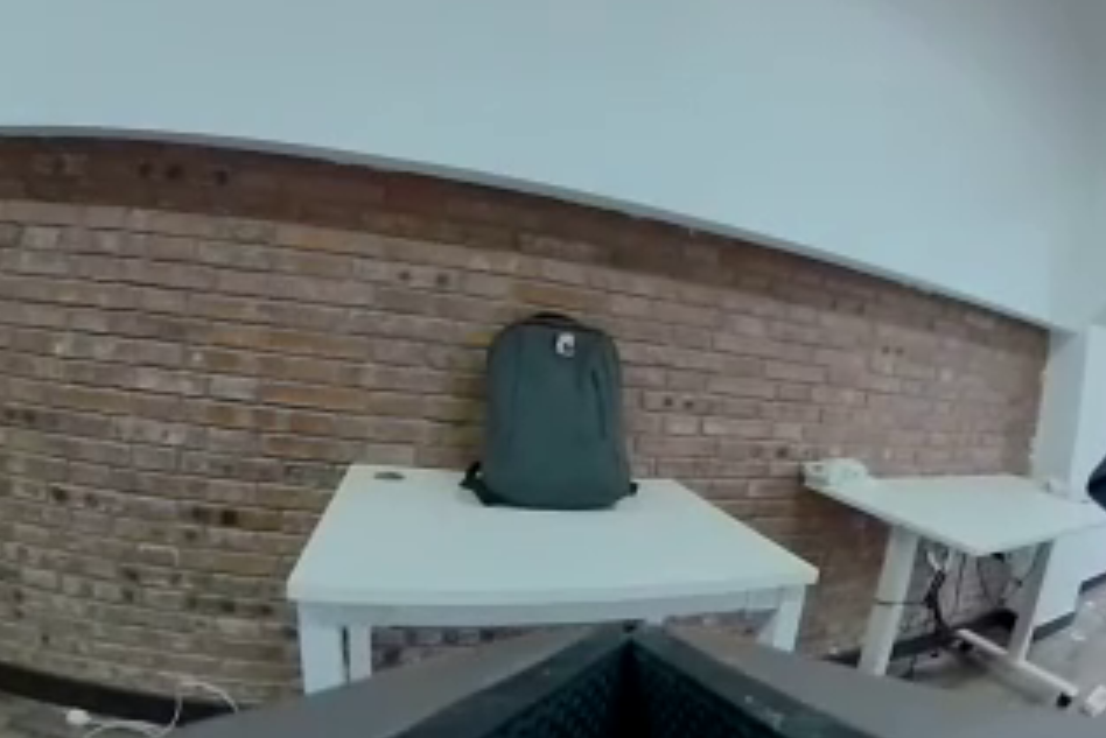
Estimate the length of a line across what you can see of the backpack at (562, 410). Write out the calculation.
True size ≈ 27.4 cm
Edges: (484, 410), (621, 410)
Apparent size = 621 − 484 = 137 px
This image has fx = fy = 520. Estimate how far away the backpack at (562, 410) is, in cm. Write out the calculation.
Depth = focal length × true size / apparent size = 520 × 27.4 / 137 = 104.0 cm
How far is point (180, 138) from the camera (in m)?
0.85
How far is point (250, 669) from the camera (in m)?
1.06
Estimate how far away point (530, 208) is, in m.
1.21
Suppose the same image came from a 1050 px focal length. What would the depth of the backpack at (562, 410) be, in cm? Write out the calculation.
Depth = focal length × true size / apparent size = 1050 × 27.4 / 137 = 210.0 cm
